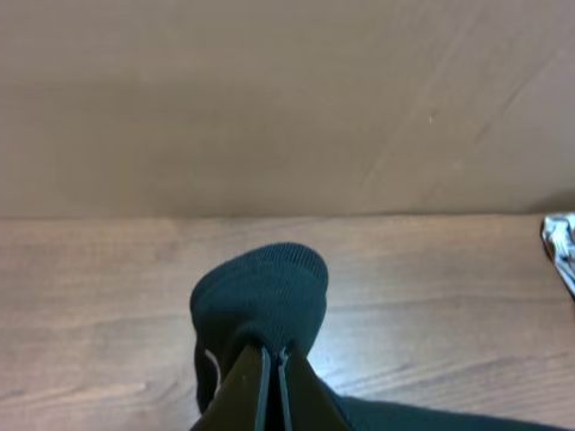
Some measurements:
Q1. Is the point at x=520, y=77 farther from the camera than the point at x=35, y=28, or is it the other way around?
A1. the point at x=520, y=77

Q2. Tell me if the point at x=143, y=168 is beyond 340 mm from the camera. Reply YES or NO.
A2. YES

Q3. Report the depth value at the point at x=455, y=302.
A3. ~639 mm

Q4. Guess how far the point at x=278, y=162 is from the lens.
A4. ~526 mm

